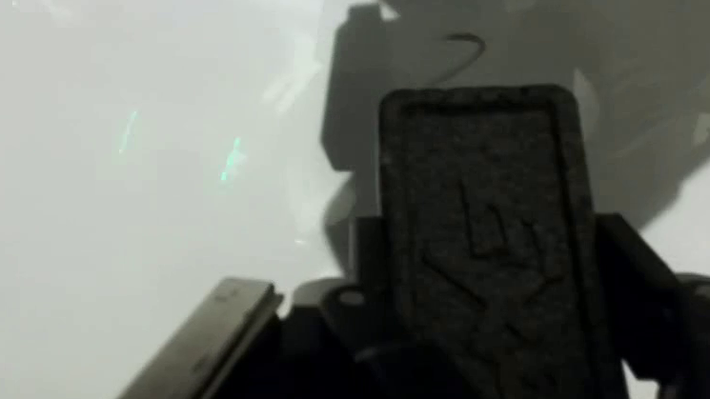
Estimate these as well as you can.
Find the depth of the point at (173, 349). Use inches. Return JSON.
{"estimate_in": 4.3}
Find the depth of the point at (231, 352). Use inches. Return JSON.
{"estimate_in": 4.2}
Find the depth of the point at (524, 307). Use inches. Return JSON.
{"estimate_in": 5.8}
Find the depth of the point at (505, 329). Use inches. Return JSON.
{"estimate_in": 5.7}
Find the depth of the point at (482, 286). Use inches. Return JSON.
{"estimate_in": 5.8}
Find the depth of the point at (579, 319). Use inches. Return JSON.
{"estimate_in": 5.8}
